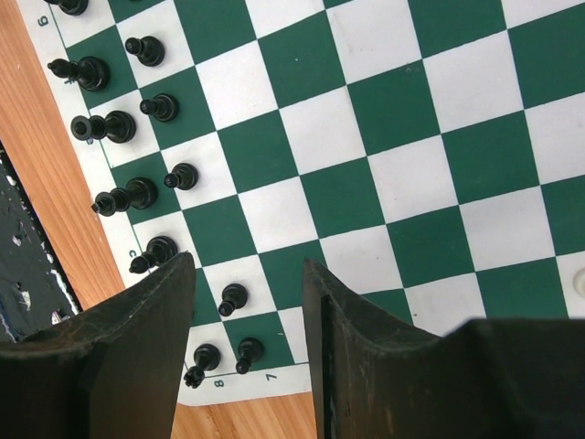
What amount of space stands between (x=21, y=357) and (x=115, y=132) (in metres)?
0.195

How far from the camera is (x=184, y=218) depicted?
0.232 metres

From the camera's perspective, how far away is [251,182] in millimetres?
220

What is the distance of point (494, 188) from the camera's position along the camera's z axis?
0.200 m

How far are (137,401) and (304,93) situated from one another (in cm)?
16.5

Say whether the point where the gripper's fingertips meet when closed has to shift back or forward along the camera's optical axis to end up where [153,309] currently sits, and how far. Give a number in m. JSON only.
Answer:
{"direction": "back", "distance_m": 0.054}

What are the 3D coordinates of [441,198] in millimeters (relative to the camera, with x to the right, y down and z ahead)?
(75, -10, 205)

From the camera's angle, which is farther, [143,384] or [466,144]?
[466,144]

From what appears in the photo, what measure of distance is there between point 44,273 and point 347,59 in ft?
0.797

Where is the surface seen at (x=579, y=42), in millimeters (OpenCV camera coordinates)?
(126, -78, 181)

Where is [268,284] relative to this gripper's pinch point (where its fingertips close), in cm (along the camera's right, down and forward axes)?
(0.3, 2.2, 8.5)

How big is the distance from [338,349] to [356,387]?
0.044ft

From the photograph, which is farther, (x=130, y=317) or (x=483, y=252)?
(x=483, y=252)

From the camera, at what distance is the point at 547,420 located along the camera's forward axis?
0.031 metres

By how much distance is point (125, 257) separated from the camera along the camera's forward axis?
9.66 inches

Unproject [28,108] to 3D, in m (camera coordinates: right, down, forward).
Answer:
(-0.167, -0.070, 0.234)

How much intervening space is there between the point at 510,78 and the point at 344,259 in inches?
4.65

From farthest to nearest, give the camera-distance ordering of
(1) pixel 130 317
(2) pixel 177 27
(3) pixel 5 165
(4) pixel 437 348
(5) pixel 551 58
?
(3) pixel 5 165
(2) pixel 177 27
(5) pixel 551 58
(1) pixel 130 317
(4) pixel 437 348

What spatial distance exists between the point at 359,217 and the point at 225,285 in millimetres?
91

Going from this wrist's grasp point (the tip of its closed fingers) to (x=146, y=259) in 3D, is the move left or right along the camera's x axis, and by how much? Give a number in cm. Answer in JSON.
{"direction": "left", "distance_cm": 6.5}

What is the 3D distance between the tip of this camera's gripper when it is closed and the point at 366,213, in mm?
89

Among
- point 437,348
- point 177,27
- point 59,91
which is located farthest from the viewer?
point 59,91

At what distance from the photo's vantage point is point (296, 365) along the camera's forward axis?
24.3cm

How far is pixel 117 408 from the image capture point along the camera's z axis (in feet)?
0.235

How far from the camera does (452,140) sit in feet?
0.650

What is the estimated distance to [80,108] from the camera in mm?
227

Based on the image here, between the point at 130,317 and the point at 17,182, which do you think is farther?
the point at 17,182
